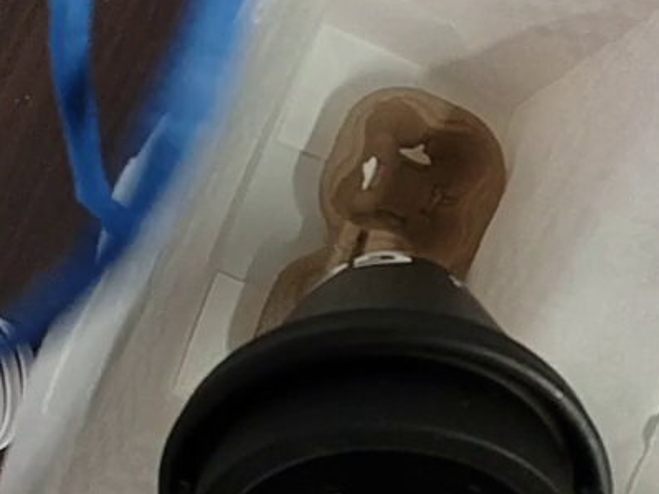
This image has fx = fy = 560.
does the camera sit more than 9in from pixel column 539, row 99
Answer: yes
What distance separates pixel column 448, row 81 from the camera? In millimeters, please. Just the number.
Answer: 369
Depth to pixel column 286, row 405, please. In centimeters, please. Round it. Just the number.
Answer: 8
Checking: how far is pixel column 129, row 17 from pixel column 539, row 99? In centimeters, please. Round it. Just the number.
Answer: 34
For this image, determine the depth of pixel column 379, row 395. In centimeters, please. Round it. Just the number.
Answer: 8
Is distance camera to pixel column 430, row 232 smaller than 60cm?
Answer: yes
